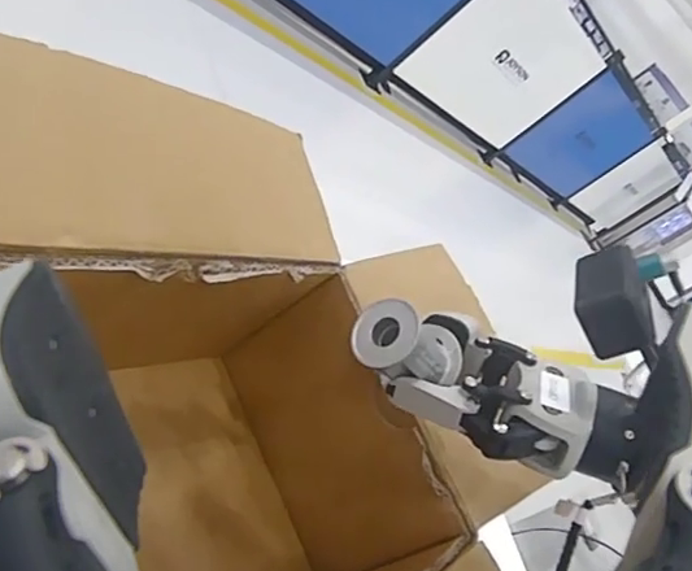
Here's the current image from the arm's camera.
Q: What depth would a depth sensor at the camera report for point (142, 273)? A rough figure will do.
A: 0.35 m
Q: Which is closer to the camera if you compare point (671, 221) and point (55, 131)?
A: point (55, 131)
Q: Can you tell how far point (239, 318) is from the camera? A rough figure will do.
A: 0.50 m
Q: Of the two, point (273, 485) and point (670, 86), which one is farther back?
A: point (670, 86)
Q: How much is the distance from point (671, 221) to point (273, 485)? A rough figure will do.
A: 5.79 m
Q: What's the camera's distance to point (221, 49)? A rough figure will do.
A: 2.26 m
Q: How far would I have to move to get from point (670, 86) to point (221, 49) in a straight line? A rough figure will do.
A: 4.62 m
